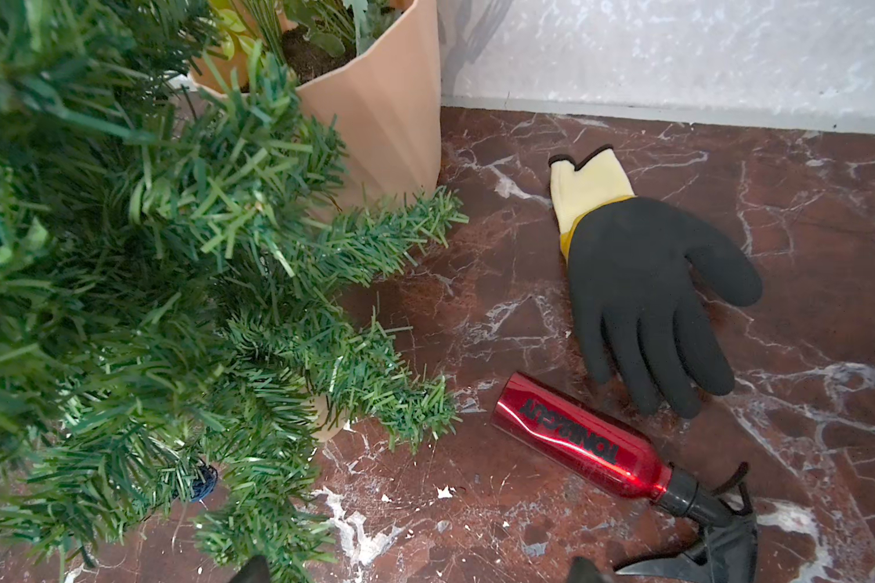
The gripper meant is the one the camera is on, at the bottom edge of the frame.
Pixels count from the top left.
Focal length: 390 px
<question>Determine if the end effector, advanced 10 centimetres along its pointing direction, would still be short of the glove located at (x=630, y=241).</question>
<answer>yes</answer>
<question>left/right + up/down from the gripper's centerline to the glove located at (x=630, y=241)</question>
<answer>17.9 centimetres to the right / 1.7 centimetres up</answer>
